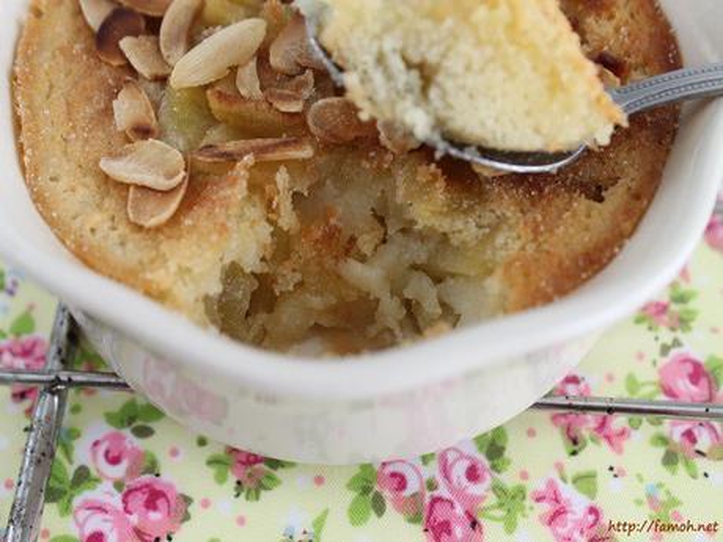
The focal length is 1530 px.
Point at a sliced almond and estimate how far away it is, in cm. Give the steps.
Location: (258, 150)
Opposite edges: (194, 154), (313, 148)
Size in the image = sqrt((313 - 194)^2 + (154 - 148)^2) = 119 px
Actual size ≈ 1.9 cm
Distance = focal length * actual size / size in the image = 1530 * 1.9 / 119 = 24.4 cm
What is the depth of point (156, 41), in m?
0.260
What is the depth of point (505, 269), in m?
0.234
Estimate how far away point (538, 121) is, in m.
0.227
